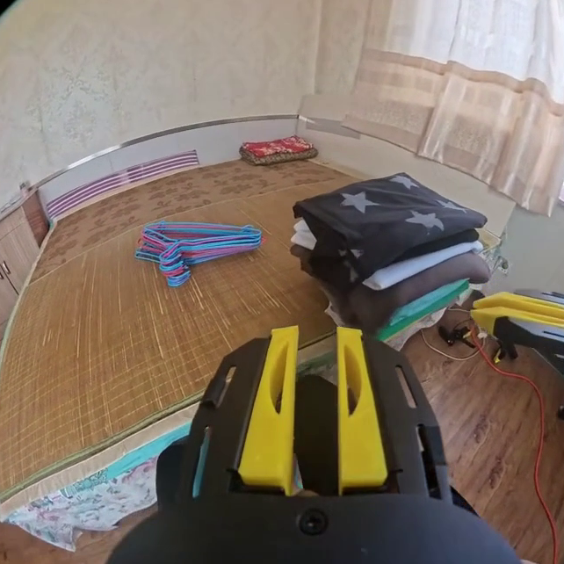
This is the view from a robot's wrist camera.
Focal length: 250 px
The distance from the camera to point [169, 182] comes out to 1.8 m.
Point [482, 135] sits 1.0 m from the camera.
Straight-line distance, point [528, 420] to point [504, 436]: 0.2 m.
By my estimate, point [129, 190] is 1.8 m from the camera.
The camera is separated from point [504, 436] by 0.7 m.
